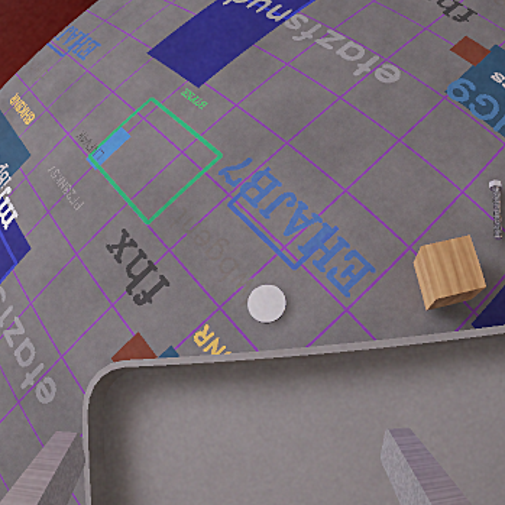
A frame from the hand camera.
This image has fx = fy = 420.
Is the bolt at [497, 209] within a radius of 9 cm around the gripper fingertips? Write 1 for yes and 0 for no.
0

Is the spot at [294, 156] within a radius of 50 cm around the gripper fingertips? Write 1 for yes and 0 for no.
1

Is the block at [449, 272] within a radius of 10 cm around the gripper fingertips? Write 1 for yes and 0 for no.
0

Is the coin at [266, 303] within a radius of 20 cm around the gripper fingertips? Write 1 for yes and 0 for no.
1

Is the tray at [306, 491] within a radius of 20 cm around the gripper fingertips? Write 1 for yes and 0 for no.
1

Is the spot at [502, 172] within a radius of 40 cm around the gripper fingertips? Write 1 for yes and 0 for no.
1

